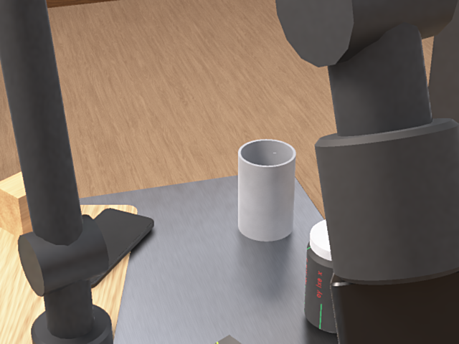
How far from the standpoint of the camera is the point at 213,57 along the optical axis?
3670mm

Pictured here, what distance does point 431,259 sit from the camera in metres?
0.44

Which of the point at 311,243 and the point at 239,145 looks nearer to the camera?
the point at 311,243

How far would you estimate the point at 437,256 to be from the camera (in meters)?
0.44

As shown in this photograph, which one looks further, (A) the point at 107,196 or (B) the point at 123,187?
(B) the point at 123,187

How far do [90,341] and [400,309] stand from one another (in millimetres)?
522

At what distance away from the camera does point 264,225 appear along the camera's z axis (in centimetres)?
113.0

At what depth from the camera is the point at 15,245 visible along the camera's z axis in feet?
3.71

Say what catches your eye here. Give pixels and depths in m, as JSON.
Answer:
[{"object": "mug", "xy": [266, 189], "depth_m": 1.104}]

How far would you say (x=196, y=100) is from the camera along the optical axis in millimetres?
3329

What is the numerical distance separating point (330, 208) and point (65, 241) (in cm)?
46.3

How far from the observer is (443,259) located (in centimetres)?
44.3

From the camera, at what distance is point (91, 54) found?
3.71 m

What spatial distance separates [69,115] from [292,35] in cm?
282.6

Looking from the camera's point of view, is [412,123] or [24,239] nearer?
[412,123]

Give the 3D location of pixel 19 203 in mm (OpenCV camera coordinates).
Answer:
(-253, 38, 1114)

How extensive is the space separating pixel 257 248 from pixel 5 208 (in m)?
0.32

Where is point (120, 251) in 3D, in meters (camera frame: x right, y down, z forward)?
(-0.131, 0.095, 1.106)
